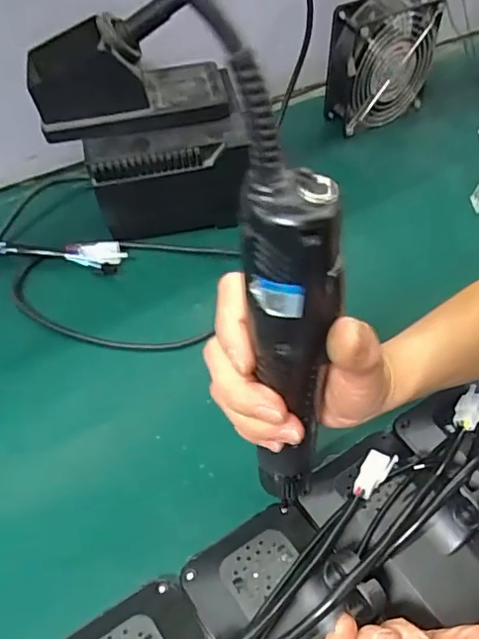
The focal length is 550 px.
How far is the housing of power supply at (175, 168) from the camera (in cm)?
49.2
